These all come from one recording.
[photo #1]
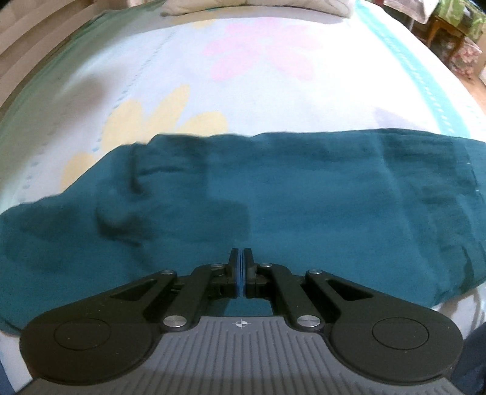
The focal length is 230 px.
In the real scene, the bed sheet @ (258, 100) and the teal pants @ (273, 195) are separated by 0.14 metres, point to point.
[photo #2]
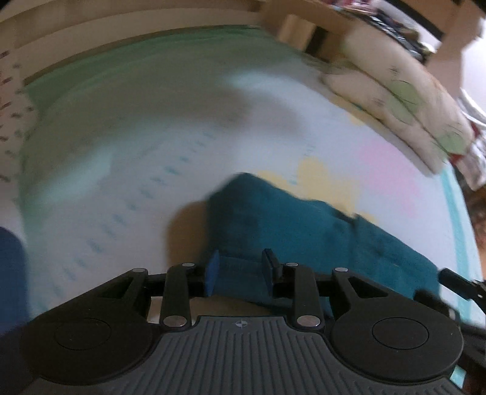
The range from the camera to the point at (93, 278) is 0.22 metres.
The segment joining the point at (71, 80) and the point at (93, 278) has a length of 0.48 metres.
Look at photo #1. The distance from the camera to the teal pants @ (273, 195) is 0.19 metres.
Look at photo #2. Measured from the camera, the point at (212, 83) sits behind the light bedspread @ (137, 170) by 0.19 metres.
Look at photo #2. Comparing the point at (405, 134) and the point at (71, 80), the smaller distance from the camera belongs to the point at (71, 80).
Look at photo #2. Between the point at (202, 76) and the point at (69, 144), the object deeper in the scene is the point at (202, 76).
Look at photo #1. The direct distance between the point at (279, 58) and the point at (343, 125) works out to 0.16 metres.
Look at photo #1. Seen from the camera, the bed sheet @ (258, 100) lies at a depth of 0.26 metres.
